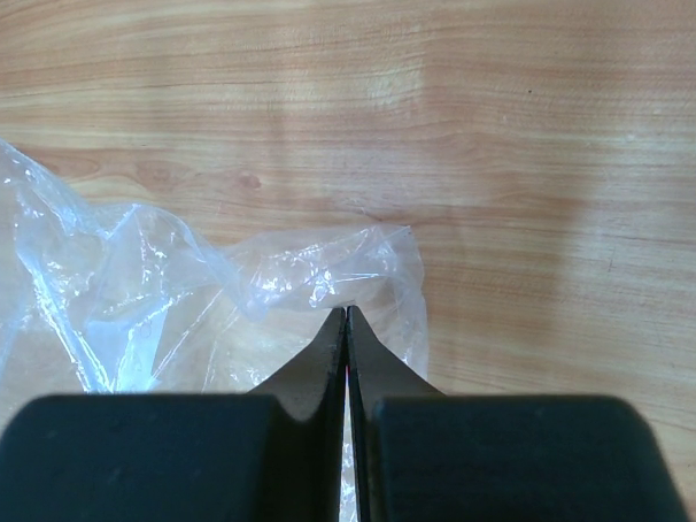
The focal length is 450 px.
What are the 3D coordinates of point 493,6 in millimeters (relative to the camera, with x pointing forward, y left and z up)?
(126, -42, 73)

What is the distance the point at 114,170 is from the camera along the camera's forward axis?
19.8 centimetres

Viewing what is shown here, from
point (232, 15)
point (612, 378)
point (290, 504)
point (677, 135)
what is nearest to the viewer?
point (290, 504)

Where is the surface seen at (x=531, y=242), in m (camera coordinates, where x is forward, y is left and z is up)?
(0.137, -0.057, 0.006)

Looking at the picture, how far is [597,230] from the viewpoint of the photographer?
0.425ft

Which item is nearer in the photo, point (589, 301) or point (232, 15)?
point (589, 301)

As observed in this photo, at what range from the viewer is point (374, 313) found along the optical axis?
0.163m

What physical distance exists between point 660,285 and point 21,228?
0.282 m

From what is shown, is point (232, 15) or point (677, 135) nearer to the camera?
point (677, 135)

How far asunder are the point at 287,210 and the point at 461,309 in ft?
0.239

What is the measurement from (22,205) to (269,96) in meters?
0.156

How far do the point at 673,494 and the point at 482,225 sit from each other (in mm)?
118

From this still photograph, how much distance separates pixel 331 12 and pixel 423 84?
40mm

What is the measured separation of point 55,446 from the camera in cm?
3.2

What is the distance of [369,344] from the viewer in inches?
4.28

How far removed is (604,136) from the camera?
0.404ft

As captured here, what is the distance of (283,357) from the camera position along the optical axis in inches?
7.27

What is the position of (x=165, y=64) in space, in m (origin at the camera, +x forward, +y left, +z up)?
(0.174, 0.072, 0.077)

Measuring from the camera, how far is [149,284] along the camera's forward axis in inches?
7.96

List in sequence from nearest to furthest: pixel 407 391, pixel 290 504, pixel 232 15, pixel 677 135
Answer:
pixel 290 504
pixel 407 391
pixel 677 135
pixel 232 15

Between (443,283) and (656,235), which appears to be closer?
(656,235)

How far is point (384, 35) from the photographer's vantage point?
140 millimetres

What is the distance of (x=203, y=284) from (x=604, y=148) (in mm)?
155
